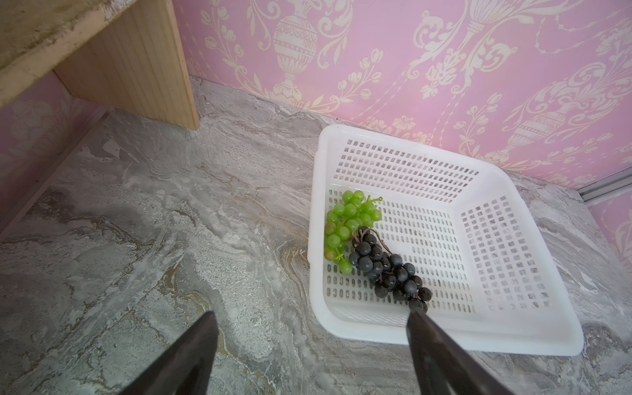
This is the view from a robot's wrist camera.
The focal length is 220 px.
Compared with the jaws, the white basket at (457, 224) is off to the right.
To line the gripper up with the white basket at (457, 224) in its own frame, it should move 28.4 centimeters to the right and 15.9 centimeters down.
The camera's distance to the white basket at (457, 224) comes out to 43.6 centimeters.
